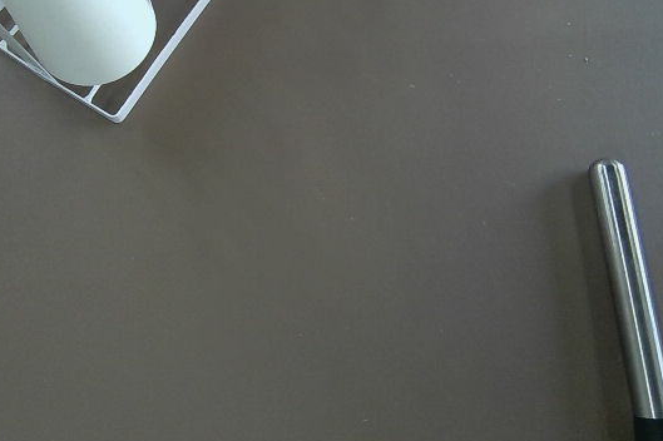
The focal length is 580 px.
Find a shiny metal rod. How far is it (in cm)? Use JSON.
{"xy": [651, 390], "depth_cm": 37.7}
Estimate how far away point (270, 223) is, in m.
0.415
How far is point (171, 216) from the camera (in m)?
0.414
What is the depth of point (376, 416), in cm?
38.5
